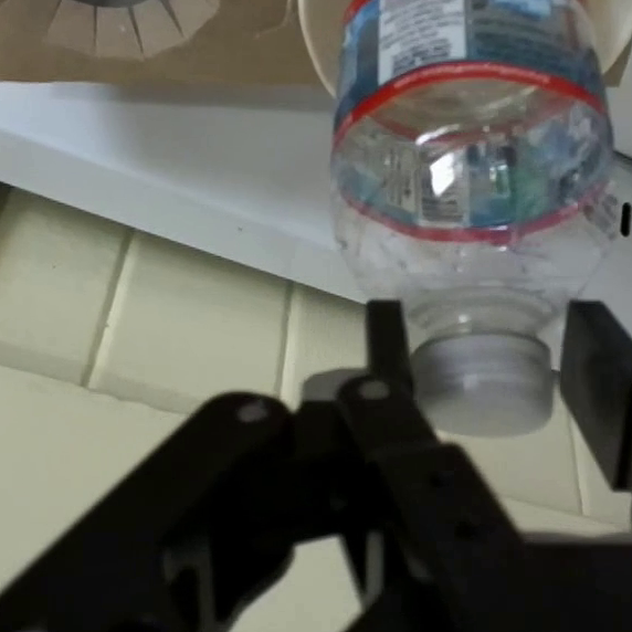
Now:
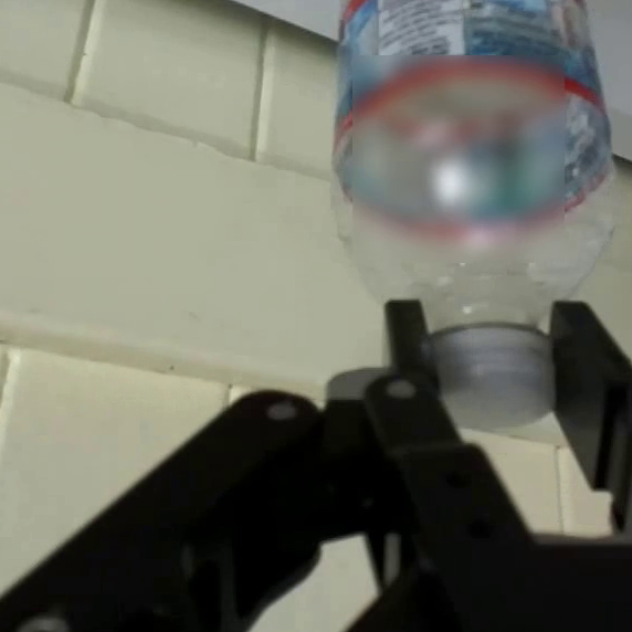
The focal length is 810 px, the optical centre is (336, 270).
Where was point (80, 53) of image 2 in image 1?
[102, 326]
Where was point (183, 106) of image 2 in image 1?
[204, 377]
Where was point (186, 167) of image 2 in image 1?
hidden
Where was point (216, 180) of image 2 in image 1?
hidden
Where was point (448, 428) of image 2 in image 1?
on the gripper
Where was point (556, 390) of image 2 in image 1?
on the gripper
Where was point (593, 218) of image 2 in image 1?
moved
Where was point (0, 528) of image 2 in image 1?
out of view
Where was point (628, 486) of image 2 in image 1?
on the gripper
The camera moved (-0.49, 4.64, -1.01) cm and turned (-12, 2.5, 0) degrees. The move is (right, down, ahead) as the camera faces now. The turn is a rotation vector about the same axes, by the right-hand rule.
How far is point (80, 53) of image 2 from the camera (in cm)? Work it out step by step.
In image 1: (102, 326)
Lens distortion: small
Without the rotation = (102, 326) rotated by (12, -2.5, 0) degrees = (61, 155)
Shift in y = 155 − 53 = 102 px
Pixels from centre = 155 − 270 = -115 px
Depth = (focal length × move down − pixels from centre × move ahead) ÷ shift = (810 × 4.64 − (-115) × (-1.01)) ÷ 102 = (3758.4 − 116.15) ÷ 102 = 3642.25 ÷ 102 = 35.7 cm
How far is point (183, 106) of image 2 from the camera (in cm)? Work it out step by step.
In image 1: (204, 377)
Lens distortion: small
Without the rotation = (204, 377) rotated by (12, -2.5, 0) degrees = (168, 207)
Shift in y = 207 − 106 = 101 px
Pixels from centre = 207 − 270 = -63 px
Depth = (focal length × move down − pixels from centre × move ahead) ÷ shift = (810 × 4.64 − (-63) × (-1.01)) ÷ 101 = (3758.4 − 63.63) ÷ 101 = 3694.77 ÷ 101 = 36.6 cm
